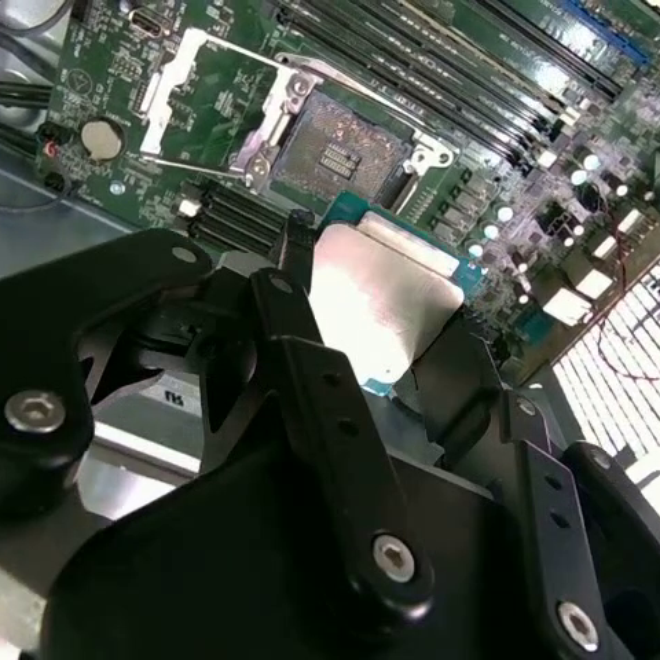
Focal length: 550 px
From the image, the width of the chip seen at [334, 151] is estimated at six centimetres.
